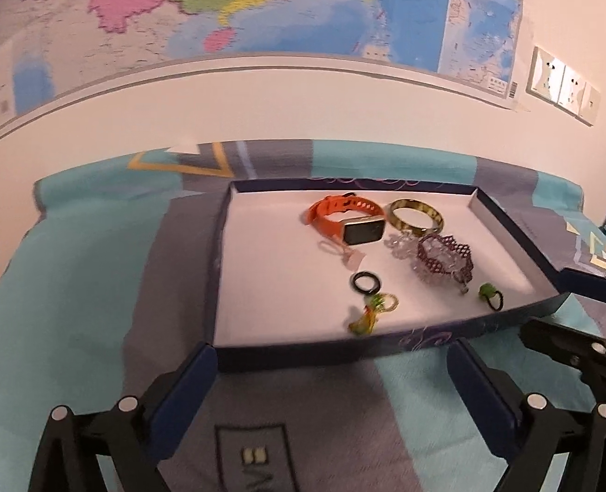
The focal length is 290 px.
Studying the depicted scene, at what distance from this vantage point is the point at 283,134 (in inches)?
13.48

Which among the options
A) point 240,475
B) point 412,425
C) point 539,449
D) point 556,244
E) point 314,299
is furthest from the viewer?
point 556,244

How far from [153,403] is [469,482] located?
16.3 cm

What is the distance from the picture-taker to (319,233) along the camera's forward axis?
26.1 centimetres

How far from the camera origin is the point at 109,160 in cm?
31.3

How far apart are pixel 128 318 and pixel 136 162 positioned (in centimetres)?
22.6

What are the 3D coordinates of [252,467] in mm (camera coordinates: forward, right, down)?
(112, -29, 112)

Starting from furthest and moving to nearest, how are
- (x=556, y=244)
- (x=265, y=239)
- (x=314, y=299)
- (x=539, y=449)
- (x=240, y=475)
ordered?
(x=556, y=244) > (x=265, y=239) > (x=314, y=299) > (x=240, y=475) > (x=539, y=449)

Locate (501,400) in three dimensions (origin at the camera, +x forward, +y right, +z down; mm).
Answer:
(59, 56, 44)

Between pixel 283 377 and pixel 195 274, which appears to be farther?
pixel 195 274

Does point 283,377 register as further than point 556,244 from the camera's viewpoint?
No

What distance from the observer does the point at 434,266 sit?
22.1 cm

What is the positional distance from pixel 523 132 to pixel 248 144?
445mm

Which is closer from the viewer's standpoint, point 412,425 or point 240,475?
point 240,475

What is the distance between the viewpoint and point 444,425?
0.421 ft

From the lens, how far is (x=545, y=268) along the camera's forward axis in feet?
0.671

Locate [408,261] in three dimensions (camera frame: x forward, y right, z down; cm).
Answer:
(23.8, 9.2, 1.3)

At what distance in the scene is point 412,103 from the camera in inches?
12.92

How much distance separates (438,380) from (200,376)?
143 millimetres

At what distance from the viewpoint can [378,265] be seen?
23.3 cm

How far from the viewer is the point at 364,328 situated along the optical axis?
17.9 cm

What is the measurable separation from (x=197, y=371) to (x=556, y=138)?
25.02 inches

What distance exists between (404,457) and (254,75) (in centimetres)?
38.0
